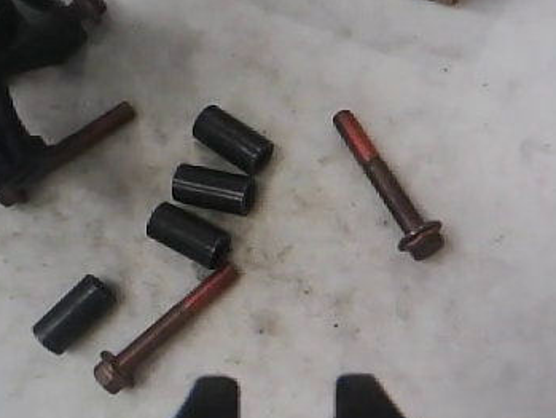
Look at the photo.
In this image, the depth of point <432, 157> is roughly thirty-four centimetres.
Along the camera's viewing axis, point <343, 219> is thirty-four centimetres out.
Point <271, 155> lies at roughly thirty-six centimetres from the camera.
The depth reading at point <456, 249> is thirty-three centimetres.
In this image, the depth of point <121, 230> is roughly thirty-six centimetres.
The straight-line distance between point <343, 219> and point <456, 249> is five centimetres.
